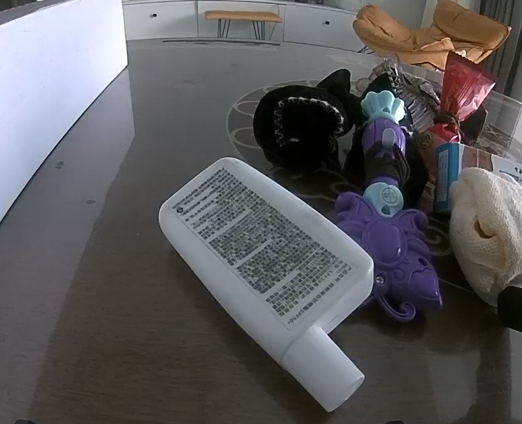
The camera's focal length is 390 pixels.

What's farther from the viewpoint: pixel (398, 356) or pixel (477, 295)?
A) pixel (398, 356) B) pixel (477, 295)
B) pixel (477, 295)
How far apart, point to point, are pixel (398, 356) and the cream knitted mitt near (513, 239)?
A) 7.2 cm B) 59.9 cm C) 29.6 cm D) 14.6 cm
A) 7.2 cm
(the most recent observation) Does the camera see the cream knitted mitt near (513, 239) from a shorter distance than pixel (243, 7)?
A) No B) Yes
B) Yes
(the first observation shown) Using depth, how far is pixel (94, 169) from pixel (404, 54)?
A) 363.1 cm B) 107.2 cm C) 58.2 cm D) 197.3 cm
D) 197.3 cm
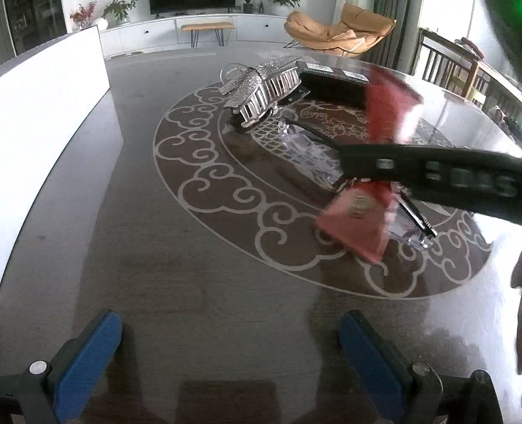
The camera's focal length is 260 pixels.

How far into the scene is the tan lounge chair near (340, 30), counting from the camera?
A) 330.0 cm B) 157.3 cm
B) 157.3 cm
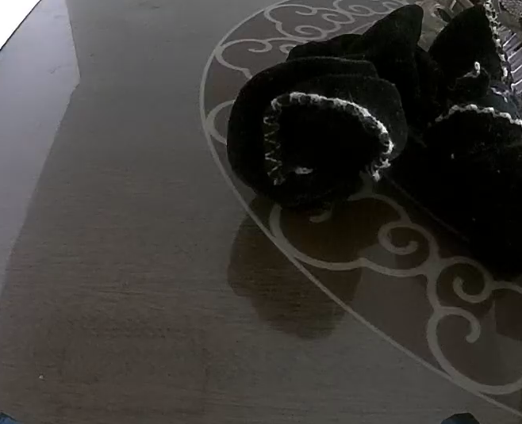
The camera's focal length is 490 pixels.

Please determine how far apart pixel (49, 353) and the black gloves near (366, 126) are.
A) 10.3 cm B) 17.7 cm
A) 10.3 cm
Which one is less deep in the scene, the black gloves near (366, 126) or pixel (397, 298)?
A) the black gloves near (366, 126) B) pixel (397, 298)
A) the black gloves near (366, 126)
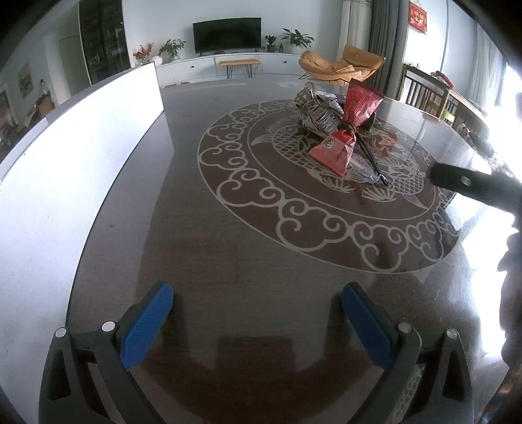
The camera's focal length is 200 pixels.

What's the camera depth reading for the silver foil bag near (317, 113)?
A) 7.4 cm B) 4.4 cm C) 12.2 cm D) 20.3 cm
D) 20.3 cm
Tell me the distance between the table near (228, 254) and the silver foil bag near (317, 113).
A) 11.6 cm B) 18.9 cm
B) 18.9 cm
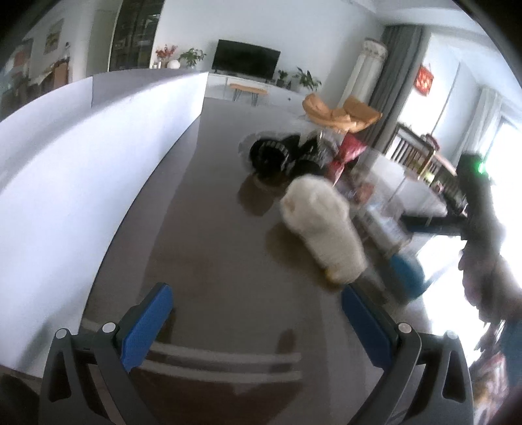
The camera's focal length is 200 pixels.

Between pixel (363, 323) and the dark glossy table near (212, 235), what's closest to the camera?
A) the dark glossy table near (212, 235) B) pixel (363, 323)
B) pixel (363, 323)
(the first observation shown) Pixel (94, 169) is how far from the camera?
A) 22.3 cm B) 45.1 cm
A) 22.3 cm
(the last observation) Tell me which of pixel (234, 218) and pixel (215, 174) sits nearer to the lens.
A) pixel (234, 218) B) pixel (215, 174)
A) pixel (234, 218)
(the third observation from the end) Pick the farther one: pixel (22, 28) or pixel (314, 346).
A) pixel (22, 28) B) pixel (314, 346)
A) pixel (22, 28)
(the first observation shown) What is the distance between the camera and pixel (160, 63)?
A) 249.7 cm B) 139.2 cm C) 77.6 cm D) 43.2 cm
D) 43.2 cm
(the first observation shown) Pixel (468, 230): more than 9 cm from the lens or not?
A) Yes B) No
A) Yes
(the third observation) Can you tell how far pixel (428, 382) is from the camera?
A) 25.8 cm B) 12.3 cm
B) 12.3 cm
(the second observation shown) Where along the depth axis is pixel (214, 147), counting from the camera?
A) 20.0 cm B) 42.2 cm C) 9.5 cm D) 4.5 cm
A) 20.0 cm
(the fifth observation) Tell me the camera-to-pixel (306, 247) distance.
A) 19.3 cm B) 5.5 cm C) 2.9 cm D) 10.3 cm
A) 19.3 cm
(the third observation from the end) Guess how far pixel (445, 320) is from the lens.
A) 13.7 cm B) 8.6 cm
A) 13.7 cm
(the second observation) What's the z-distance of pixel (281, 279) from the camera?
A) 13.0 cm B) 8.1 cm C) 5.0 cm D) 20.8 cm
A) 13.0 cm
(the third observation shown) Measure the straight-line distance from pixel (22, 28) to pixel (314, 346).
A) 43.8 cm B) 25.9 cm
B) 25.9 cm
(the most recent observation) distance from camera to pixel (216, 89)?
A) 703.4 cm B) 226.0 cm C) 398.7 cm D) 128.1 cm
B) 226.0 cm
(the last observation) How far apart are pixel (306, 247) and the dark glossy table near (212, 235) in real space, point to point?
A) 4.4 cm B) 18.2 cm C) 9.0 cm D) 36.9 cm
C) 9.0 cm
